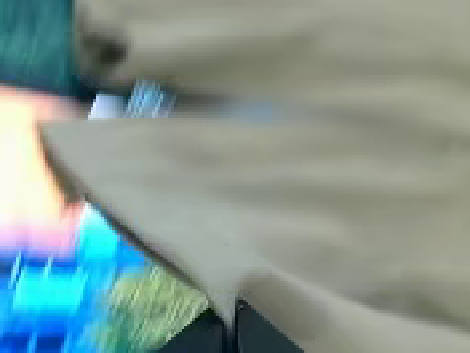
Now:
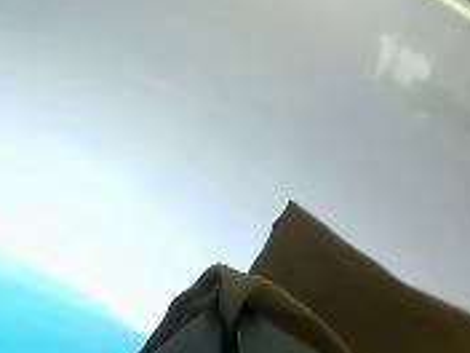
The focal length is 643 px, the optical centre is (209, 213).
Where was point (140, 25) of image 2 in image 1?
out of view
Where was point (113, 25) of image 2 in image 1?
out of view
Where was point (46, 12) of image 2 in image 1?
out of view
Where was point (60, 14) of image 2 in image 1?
out of view
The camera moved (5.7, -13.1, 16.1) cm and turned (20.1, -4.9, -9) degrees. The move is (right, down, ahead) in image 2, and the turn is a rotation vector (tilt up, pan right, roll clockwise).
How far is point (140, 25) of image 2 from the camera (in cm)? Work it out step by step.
In image 1: out of view, so can't triangulate
Depth by eye ~ 37.0 cm
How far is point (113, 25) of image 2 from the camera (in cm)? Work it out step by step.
In image 1: out of view, so can't triangulate
Depth by eye ~ 36.5 cm
